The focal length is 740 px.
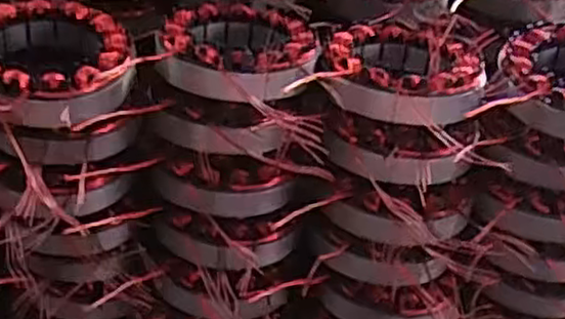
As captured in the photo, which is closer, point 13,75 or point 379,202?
point 13,75

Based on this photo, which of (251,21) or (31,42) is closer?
(31,42)

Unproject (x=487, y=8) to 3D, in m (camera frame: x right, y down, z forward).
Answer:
(0.138, -0.101, 0.503)

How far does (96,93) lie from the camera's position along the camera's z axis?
0.359 metres

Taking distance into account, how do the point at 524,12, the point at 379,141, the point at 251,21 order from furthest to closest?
the point at 524,12 > the point at 251,21 > the point at 379,141

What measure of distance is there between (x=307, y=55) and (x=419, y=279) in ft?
0.449

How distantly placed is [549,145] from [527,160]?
1.5 centimetres

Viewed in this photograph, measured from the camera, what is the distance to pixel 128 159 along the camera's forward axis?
0.401 meters

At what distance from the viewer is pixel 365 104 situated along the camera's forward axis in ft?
1.240

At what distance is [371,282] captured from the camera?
1.372 feet

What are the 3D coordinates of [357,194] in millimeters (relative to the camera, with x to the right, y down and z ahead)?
(40, 18, 395)

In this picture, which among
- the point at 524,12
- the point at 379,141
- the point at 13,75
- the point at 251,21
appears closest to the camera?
the point at 13,75

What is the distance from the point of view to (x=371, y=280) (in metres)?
0.418

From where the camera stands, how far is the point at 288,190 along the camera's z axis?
0.417 m

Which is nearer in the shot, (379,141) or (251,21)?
(379,141)

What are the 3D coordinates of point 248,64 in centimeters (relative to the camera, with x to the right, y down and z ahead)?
(-1.7, -4.7, 36.7)

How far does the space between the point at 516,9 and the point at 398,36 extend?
112 mm

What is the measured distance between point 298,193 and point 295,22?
9.6cm

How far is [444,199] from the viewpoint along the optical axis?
0.404m

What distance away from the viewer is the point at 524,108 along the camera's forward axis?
15.38 inches

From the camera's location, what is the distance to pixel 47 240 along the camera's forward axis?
0.409m

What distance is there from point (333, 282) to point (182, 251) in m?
0.090

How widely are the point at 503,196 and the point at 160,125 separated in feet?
0.632
